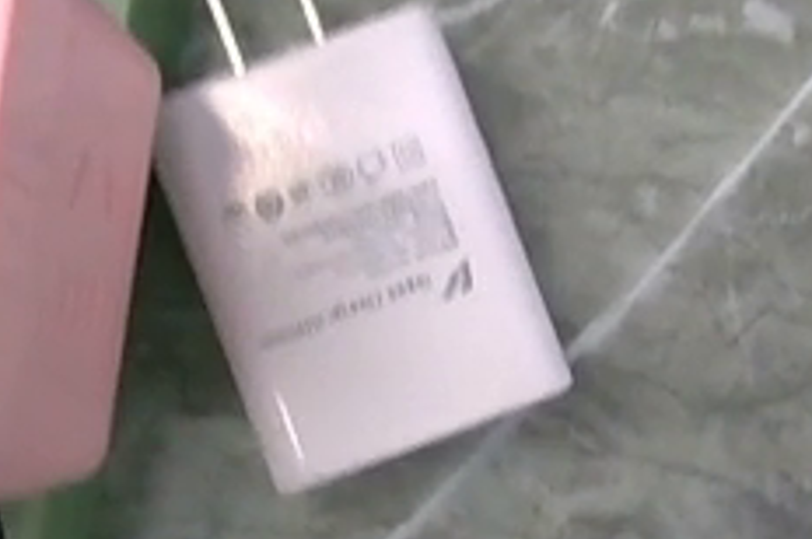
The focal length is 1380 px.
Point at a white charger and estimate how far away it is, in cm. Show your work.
Location: (351, 253)
Edge pixels: (282, 53), (428, 443)
Size in pixels = sqrt((428 - 282)^2 + (443 - 53)^2) = 416 px
Actual size: about 5.8 cm
Depth = focal length * actual size / size in pixels = 1380 * 5.8 / 416 = 19.2 cm
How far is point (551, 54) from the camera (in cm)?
21.7
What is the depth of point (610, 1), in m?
0.22
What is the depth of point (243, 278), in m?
0.19
